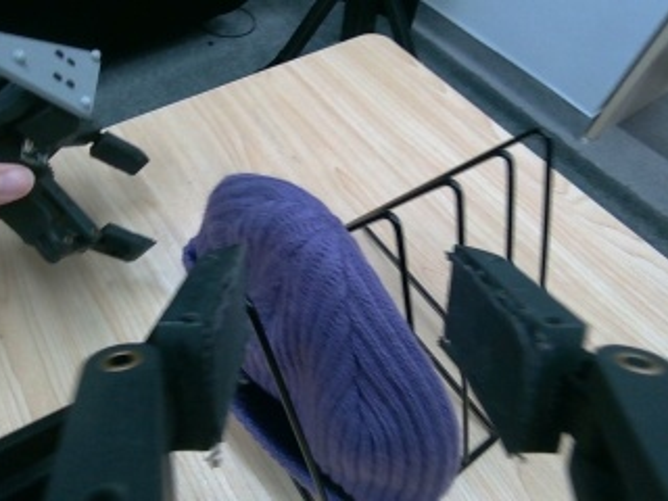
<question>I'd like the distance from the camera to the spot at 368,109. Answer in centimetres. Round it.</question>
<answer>The spot at 368,109 sits about 47 cm away.</answer>
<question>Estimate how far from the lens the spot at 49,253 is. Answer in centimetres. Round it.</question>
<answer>The depth is 26 cm.</answer>
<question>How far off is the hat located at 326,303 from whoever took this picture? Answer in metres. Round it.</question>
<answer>Its depth is about 0.15 m.</answer>
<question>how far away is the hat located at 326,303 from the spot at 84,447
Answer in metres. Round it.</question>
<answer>approx 0.10 m</answer>
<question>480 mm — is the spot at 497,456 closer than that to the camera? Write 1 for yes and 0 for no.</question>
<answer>1</answer>
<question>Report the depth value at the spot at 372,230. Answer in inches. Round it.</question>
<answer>Depth: 15 in.</answer>
